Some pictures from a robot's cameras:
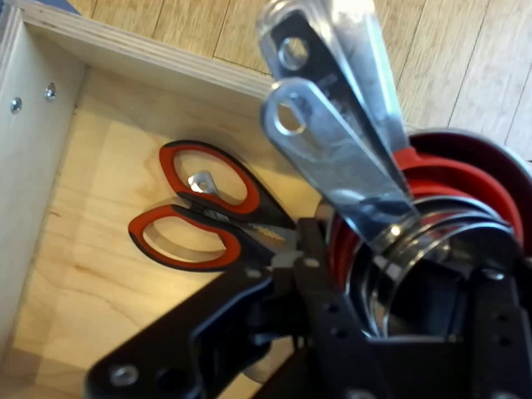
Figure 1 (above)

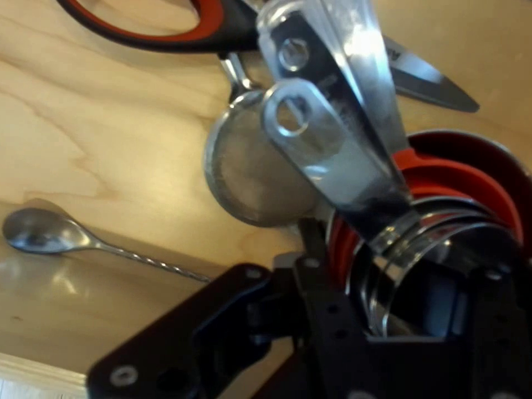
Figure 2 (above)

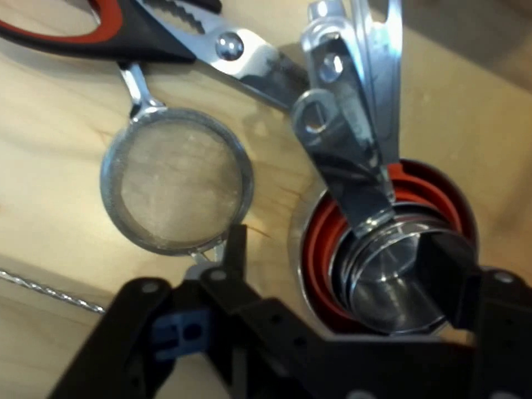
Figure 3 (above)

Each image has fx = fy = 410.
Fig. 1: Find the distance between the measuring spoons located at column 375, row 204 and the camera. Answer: roughly 136 mm
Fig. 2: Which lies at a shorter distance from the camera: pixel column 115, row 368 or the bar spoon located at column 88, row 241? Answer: pixel column 115, row 368
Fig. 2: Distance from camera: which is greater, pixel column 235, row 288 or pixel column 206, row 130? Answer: pixel column 206, row 130
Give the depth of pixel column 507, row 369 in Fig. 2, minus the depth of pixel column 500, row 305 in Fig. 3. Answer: -23 mm
